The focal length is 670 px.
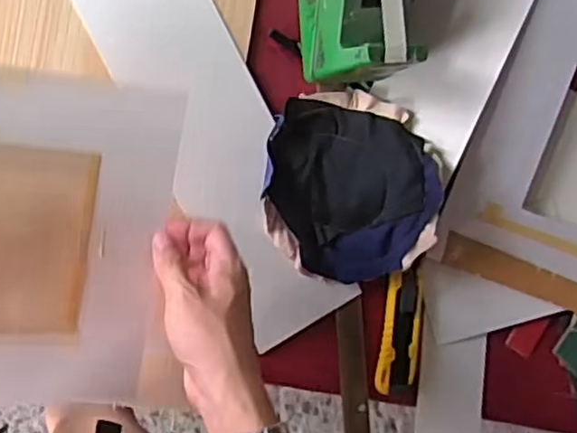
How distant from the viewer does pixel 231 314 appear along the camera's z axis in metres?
0.448

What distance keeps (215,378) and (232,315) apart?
0.043 metres

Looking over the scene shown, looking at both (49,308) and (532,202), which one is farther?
(532,202)

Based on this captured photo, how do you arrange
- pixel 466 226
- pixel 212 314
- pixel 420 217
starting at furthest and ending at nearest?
pixel 466 226 > pixel 420 217 > pixel 212 314

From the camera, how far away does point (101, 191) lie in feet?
1.638

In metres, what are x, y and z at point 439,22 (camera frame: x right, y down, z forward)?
(0.136, -0.179, 0.621)

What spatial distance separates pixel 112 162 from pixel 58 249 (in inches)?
3.11

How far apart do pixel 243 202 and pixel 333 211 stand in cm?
7.9

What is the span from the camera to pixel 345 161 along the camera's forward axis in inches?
23.61

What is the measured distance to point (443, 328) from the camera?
658 millimetres

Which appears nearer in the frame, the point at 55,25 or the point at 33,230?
the point at 33,230

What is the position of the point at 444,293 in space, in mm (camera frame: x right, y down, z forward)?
(140, 69, 651)

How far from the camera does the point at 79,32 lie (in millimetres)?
529

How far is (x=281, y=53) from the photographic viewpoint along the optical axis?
59.1 centimetres

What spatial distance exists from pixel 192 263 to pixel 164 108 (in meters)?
0.123

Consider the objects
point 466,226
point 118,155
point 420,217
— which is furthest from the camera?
point 466,226

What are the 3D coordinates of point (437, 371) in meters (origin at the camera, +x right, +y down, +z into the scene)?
(0.134, 0.141, 0.662)

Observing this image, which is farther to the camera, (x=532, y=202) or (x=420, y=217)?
(x=532, y=202)

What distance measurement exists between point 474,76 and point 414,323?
0.229 m

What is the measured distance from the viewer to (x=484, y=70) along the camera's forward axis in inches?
23.73

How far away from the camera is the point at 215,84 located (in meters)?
0.586

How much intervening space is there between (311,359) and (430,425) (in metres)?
0.131

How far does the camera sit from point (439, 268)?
643mm
